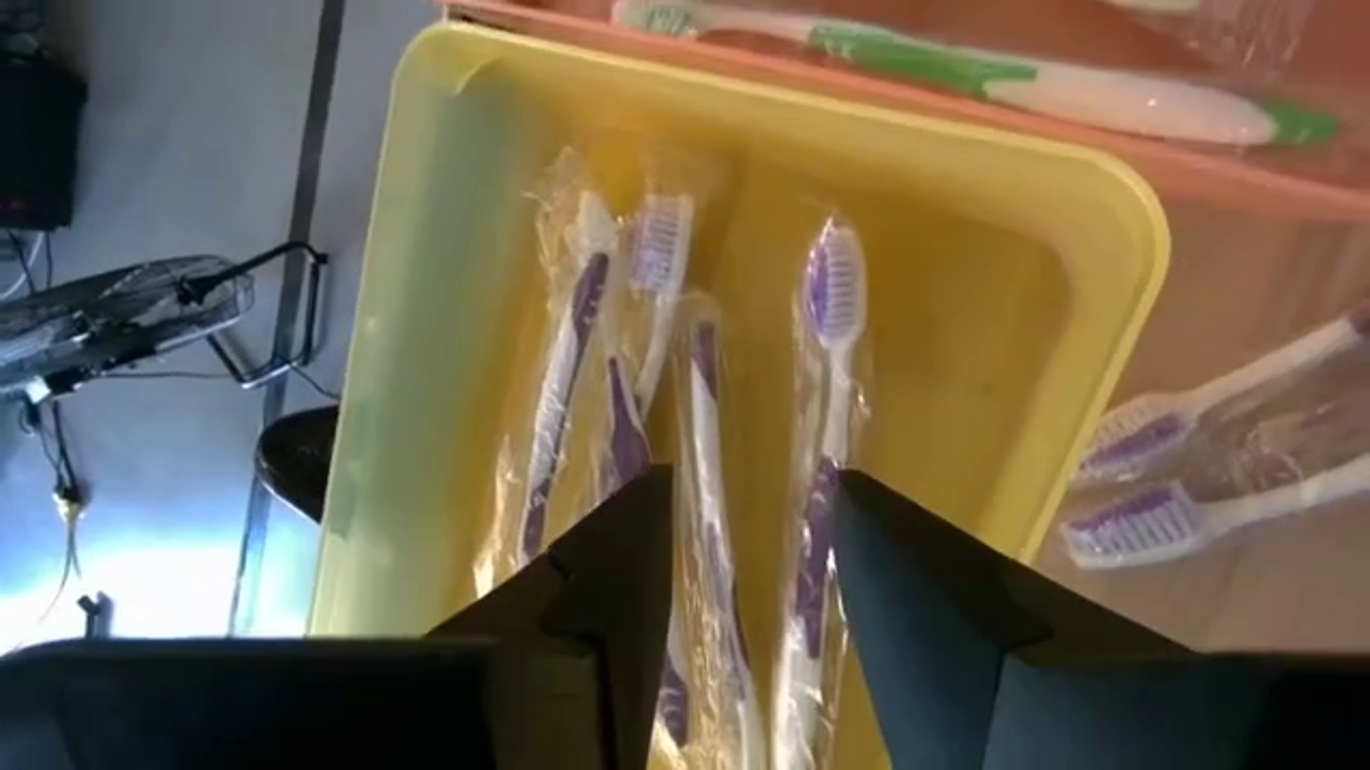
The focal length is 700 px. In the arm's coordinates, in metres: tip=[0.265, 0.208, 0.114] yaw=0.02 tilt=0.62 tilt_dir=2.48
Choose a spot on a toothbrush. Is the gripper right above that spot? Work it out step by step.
Toothbrush: pixel (1109, 99)
Going straight down, the gripper lands at: (892, 465)
Gap right in the picture ≈ 0.054 m
Gap up in the picture ≈ 0.085 m
Picture right, in the arm's axes = (cos(yaw), sin(yaw)) = (cos(0.02), sin(0.02)) = (1.000, 0.020)
Picture up, in the arm's axes = (-sin(yaw), cos(yaw)) = (-0.020, 1.000)
Move = gap right × picture right + gap up × picture up = 0.054 × (1.000, 0.020) + 0.085 × (-0.020, 1.000) = (0.052, 0.086) m
Goal = tip + move = (0.265, 0.208) + (0.052, 0.086) = (0.317, 0.294) m
Length of the move = √(0.052² + 0.086²) = 0.100 m
Lined up (within 0.02 m)? 0.100 ≥ 0.02, so no
